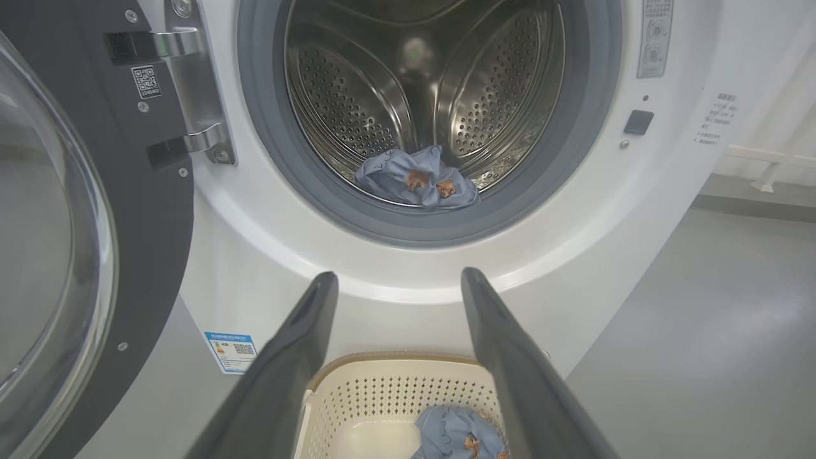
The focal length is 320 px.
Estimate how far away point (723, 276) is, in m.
0.848
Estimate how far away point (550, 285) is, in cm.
38.6
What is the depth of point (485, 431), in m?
0.406
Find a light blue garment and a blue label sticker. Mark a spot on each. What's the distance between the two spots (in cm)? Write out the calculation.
Light blue garment: at (384, 176), depth ≈ 39.2 cm
Blue label sticker: at (233, 346), depth ≈ 43.8 cm
Offset in the image plane ≈ 31.5 cm
Depth offset = 43.8 - 39.2 = 4.6 cm
Straight-line distance = √(offset in the image plane² + depth offset²) = √(31.5² + 4.6²) = 31.8 cm
